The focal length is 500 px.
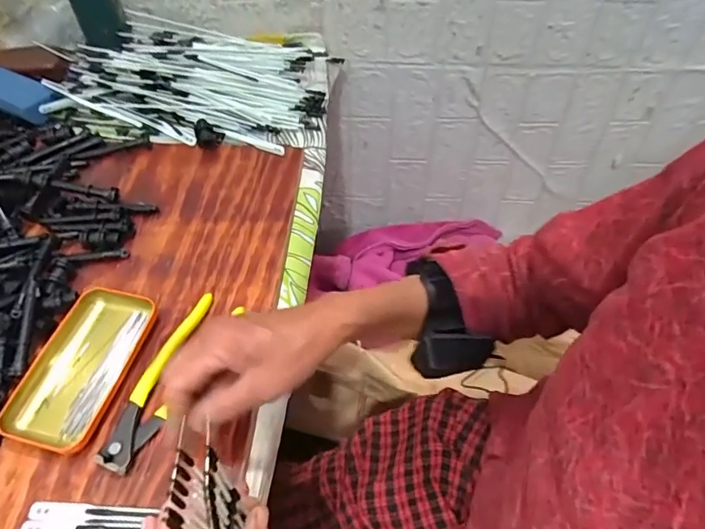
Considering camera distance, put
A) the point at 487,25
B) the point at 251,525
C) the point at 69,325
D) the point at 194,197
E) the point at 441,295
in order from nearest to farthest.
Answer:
the point at 251,525
the point at 441,295
the point at 69,325
the point at 194,197
the point at 487,25

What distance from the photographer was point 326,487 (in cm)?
55.9

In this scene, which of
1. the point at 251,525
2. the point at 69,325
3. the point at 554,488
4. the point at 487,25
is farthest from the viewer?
the point at 487,25

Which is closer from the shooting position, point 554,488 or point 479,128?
point 554,488

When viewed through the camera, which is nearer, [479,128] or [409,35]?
[409,35]

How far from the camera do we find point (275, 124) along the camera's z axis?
0.659 m

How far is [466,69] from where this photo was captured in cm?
84.3

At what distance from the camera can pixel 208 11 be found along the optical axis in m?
0.784

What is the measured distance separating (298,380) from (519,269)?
0.202m

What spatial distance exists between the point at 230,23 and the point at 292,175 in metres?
0.379

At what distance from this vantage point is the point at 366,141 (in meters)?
0.957

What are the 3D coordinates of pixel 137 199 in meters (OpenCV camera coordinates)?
(-0.247, -0.075, 0.566)

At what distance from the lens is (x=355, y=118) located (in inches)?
35.84

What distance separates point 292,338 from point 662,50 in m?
0.817

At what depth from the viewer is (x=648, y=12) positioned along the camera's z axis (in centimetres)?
76.5

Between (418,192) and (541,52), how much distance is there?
0.358m

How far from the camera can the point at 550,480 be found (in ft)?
0.899

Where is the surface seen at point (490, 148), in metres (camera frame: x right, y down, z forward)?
(0.266, -0.225, 0.969)

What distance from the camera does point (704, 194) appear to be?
0.226 metres

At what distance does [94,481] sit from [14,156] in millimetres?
426

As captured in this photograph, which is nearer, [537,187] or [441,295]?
[441,295]

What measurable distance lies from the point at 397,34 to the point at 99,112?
1.521 feet

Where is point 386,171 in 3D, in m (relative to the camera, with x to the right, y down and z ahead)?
(0.069, -0.191, 1.027)
